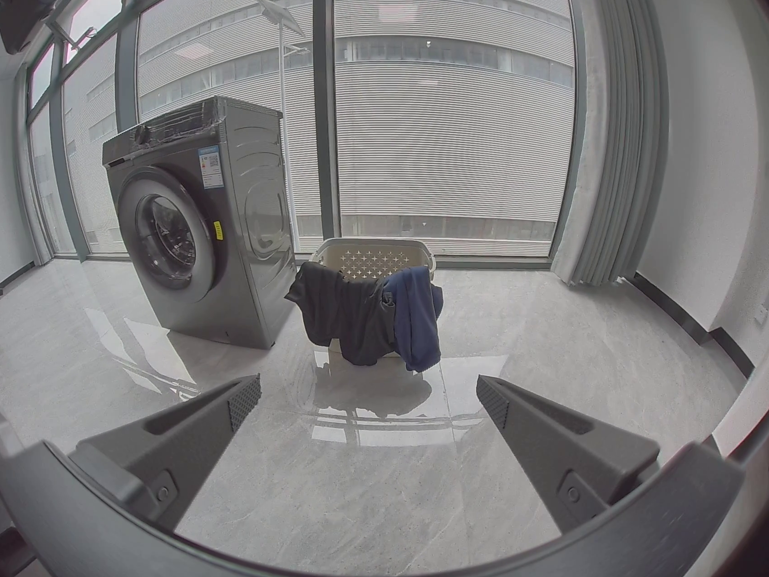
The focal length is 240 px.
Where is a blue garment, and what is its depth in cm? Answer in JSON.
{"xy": [417, 299], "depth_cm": 61.0}
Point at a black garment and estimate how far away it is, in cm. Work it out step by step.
Pixel: (342, 309)
Edges: (297, 304), (393, 327)
Apparent size = √((393 − 297)² + (327 − 304)²) = 99 px
Physical size ≈ 27.2 cm
Depth = focal length × physical size ÷ apparent size = 240 × 27.2 ÷ 99 = 65.9 cm
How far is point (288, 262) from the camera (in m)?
0.971
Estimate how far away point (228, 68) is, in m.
1.003
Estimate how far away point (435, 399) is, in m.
0.629
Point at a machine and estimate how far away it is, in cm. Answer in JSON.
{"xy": [196, 180], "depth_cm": 54.2}
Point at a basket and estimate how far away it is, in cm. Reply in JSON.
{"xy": [363, 258], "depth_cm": 89.0}
